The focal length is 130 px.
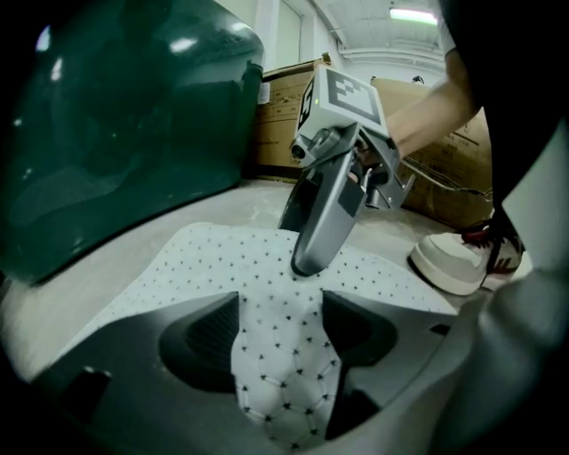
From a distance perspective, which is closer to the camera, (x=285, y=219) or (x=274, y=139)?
(x=285, y=219)

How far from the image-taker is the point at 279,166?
58.1cm

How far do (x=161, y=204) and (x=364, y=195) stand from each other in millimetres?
369

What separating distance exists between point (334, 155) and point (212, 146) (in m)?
0.335

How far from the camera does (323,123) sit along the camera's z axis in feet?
0.377

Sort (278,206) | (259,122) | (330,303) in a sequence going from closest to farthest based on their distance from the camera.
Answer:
1. (330,303)
2. (278,206)
3. (259,122)

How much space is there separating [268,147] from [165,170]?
464 millimetres

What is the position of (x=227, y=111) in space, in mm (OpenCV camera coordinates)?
(-155, -316, 280)

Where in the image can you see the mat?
[280, 355]

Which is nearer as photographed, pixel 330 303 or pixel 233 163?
pixel 330 303

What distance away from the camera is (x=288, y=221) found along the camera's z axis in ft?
0.562

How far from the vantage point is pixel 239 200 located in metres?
0.346

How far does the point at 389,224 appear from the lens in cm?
27.0

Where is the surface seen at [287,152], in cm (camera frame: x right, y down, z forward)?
(1.3, -32.4, 53.1)

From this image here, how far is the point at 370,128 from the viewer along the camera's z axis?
9.9cm

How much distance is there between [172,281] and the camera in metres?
0.105

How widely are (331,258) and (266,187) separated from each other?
0.435 metres

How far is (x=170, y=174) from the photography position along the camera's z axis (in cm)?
22.8
